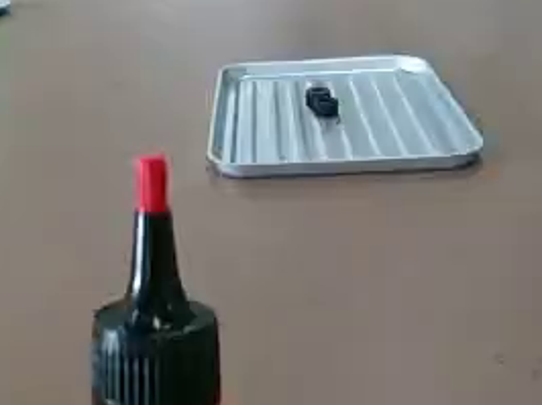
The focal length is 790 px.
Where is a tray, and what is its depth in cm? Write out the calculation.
Location: (402, 123)
Opposite edges: (213, 120), (463, 110)
Size in pixels = sqrt((463 - 213)^2 + (120 - 110)^2) = 250 px
Real size: about 20.0 cm
Depth = focal length * real size / size in pixels = 790 * 20.0 / 250 = 63.2 cm
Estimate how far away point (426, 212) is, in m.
0.50
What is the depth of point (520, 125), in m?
0.62
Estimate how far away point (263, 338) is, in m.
0.39
